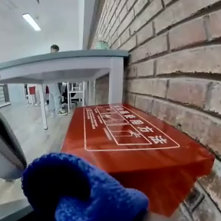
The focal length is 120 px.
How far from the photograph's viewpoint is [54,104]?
2.565 meters

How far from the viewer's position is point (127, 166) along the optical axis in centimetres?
10.6

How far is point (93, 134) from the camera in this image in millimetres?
175

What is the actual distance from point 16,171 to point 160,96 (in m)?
0.360

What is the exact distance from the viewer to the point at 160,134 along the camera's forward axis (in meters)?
0.187

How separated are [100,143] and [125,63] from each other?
513mm

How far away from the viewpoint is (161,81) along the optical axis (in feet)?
1.102

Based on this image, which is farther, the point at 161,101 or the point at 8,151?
the point at 161,101

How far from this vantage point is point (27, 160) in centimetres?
78.0

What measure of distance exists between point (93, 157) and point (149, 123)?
15.4 cm

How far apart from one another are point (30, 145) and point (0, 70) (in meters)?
0.966

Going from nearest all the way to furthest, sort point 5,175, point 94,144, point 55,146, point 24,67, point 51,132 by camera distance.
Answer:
point 5,175 < point 94,144 < point 24,67 < point 55,146 < point 51,132

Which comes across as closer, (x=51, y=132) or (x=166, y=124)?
(x=166, y=124)

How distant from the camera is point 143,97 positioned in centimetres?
43.2

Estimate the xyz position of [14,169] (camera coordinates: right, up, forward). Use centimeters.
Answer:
(-8.1, -5.0, 6.8)

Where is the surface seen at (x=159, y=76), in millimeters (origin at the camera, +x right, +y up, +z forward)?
(138, 95, 346)

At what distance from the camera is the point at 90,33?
1626 millimetres

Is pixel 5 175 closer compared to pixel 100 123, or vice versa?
pixel 5 175

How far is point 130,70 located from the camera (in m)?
0.527

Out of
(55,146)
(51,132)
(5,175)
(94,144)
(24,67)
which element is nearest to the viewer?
(5,175)

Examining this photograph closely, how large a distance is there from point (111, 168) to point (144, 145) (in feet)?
0.214

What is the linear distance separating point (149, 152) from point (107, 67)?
453mm

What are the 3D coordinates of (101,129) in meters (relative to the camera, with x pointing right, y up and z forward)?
(-0.014, -0.031, 0.200)
